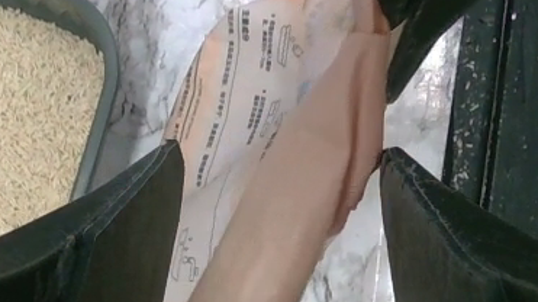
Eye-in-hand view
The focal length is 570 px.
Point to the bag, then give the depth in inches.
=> 271,170, 6 inches
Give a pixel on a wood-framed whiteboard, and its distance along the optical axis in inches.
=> not in this picture
